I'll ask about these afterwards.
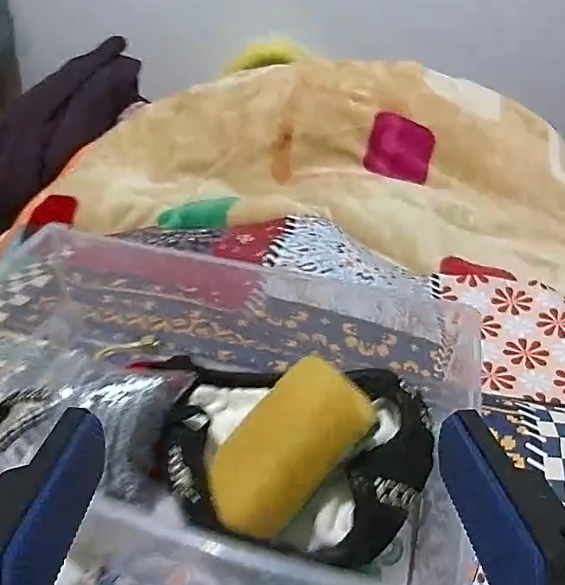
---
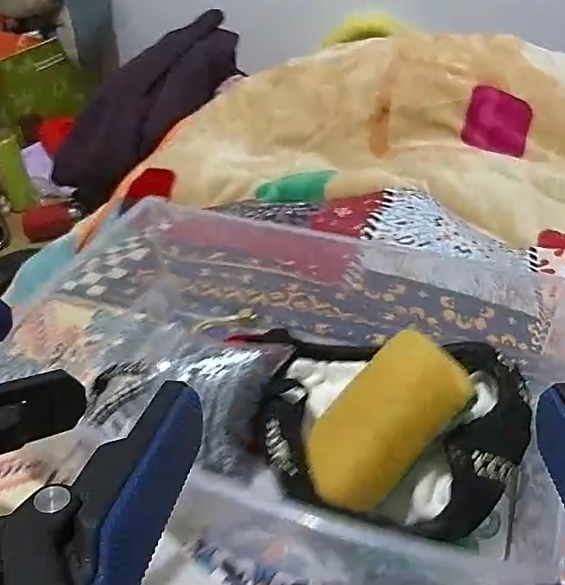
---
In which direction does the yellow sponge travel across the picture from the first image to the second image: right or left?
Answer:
right
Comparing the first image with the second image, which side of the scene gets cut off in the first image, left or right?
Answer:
left
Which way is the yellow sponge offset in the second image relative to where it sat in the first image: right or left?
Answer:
right
